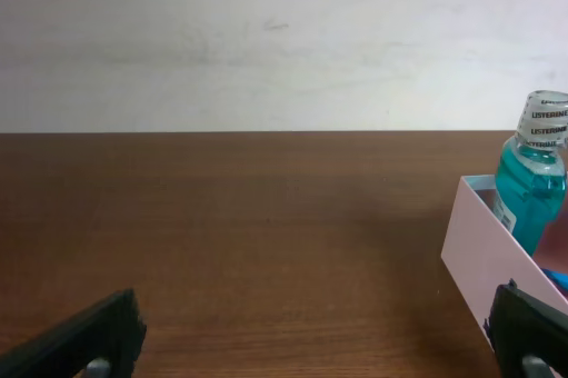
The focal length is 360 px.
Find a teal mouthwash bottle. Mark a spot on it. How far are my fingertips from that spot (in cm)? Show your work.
Where the fingertips would meet: pixel (315, 306), depth ≈ 9.5 cm
Teal mouthwash bottle: pixel (531, 177), depth ≈ 24.0 cm
Ahead = object depth − fingertip depth = 24.0 − 9.5 = 14.5 cm
Right of the fingertips ≈ 14.3 cm
Down from the fingertips ≈ -3.5 cm
Total distance = √(ahead² + right² + down²) = √(14.5² + 14.3² + (-3.5)²) = 20.7 cm
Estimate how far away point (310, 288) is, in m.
0.323
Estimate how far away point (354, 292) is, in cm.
31.8
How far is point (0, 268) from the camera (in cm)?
33.8
